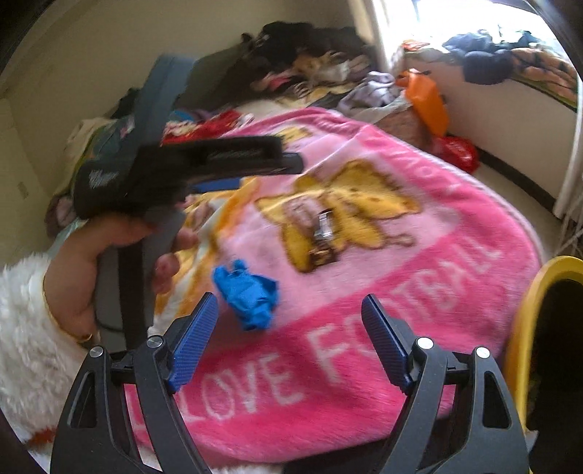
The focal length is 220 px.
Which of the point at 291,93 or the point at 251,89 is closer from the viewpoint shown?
the point at 291,93

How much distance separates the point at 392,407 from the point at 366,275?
0.431 feet

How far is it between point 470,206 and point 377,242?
15.4 centimetres

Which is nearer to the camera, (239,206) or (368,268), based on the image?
(368,268)

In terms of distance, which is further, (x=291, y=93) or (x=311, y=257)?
(x=291, y=93)

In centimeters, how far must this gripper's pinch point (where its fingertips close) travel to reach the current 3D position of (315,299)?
8.2

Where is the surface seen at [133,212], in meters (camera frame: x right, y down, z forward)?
(-0.078, -0.013, 0.091)

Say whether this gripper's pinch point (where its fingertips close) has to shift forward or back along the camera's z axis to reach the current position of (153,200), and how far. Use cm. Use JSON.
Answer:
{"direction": "back", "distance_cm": 3.6}

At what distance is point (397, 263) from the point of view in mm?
213

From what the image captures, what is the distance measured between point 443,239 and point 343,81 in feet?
5.41

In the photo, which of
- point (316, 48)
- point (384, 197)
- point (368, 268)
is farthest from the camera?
point (316, 48)

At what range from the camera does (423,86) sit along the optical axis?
936mm

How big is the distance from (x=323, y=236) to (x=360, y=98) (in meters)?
1.33

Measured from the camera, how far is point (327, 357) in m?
0.16

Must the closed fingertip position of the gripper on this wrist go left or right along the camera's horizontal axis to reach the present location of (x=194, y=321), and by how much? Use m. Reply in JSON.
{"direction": "left", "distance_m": 0.045}

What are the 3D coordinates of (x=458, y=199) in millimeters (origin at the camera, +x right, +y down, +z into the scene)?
(236, -56, 243)

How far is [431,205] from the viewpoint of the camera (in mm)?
259

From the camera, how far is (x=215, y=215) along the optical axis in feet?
1.08

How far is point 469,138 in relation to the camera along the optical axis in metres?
1.03

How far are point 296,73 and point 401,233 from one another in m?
1.62

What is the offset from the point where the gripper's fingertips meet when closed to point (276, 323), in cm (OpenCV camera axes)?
(-1.4, 4.2, 6.8)

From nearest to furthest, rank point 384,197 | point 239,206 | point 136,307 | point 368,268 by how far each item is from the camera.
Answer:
point 136,307 → point 368,268 → point 384,197 → point 239,206

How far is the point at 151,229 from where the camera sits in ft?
0.33

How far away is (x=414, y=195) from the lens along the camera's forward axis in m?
0.28

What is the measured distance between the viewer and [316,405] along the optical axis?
0.461 feet

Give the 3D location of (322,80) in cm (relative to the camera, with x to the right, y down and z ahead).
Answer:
(24.5, -119.1, 135.9)

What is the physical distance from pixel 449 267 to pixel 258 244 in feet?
0.73
